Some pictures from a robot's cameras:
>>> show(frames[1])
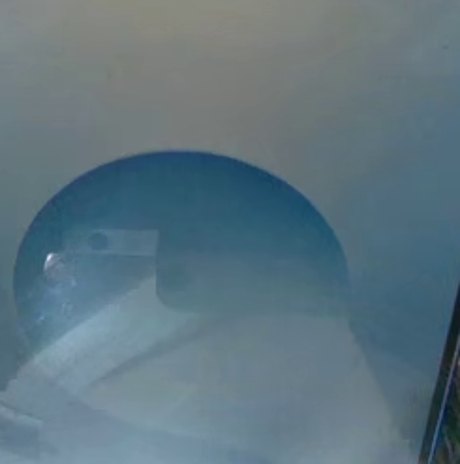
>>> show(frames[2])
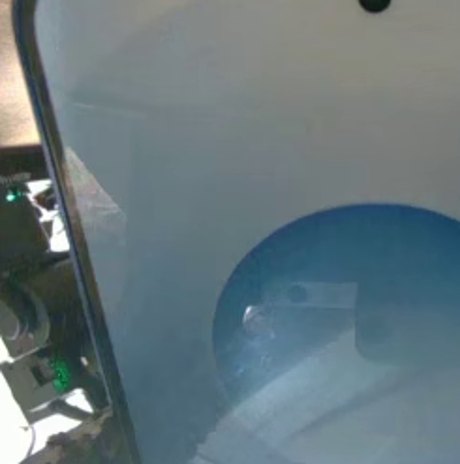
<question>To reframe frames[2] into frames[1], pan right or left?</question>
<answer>Right</answer>
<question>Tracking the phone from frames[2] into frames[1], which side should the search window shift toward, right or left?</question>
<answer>Left</answer>
